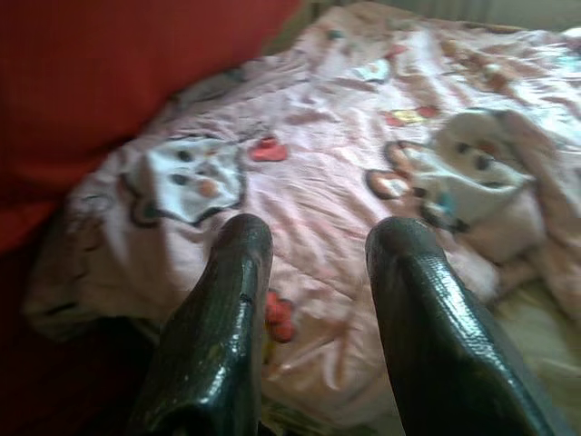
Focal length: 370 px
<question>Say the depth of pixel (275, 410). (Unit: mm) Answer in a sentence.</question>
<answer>The camera sees pixel (275, 410) at a depth of 460 mm.</answer>
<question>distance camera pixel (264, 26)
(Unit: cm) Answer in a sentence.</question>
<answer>Looking through the camera, pixel (264, 26) is about 73.4 cm away.</answer>
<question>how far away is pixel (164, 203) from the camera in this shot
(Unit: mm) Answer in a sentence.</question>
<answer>In camera coordinates, pixel (164, 203) has a depth of 446 mm.</answer>
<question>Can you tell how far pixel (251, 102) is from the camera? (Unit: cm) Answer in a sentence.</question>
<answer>The distance from the camera to pixel (251, 102) is 64.9 cm.</answer>
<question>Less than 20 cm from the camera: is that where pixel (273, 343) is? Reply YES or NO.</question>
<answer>NO</answer>
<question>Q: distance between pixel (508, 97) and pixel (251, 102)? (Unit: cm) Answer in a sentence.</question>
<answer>Pixel (508, 97) and pixel (251, 102) are 56.0 cm apart.</answer>
